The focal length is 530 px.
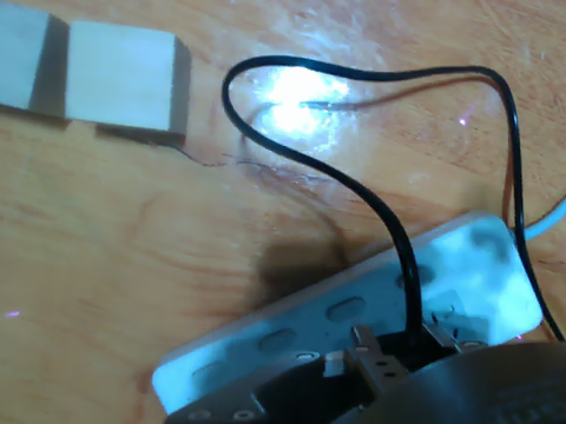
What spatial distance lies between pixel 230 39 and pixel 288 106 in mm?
50

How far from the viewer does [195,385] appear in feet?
0.85

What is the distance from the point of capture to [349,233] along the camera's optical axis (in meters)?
0.31

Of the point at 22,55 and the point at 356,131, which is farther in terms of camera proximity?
the point at 356,131

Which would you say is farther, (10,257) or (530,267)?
(10,257)

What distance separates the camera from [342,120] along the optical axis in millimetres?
307

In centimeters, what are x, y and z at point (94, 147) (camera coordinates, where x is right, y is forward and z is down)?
(-10.7, 31.1, -3.7)

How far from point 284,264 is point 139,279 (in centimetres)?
8.4

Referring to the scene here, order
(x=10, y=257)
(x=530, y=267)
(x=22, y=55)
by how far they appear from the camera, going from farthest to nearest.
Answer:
1. (x=10, y=257)
2. (x=530, y=267)
3. (x=22, y=55)

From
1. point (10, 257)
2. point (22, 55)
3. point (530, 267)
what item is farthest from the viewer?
point (10, 257)

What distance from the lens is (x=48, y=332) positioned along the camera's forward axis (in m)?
0.32

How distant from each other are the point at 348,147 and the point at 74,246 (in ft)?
0.55

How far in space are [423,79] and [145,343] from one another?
222 millimetres

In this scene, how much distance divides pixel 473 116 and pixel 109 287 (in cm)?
23.3

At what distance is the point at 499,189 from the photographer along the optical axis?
1.000 feet

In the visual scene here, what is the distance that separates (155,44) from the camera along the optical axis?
260 millimetres

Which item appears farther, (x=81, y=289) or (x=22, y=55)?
(x=81, y=289)

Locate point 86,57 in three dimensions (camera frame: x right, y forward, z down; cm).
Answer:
(-9.4, 26.1, -7.4)

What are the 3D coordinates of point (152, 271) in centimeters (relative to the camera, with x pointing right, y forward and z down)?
(-7.5, 31.2, 3.4)

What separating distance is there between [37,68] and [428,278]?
21.2cm

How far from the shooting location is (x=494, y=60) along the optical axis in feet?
1.00

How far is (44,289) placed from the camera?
315mm

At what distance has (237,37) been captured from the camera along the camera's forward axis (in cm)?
30.7
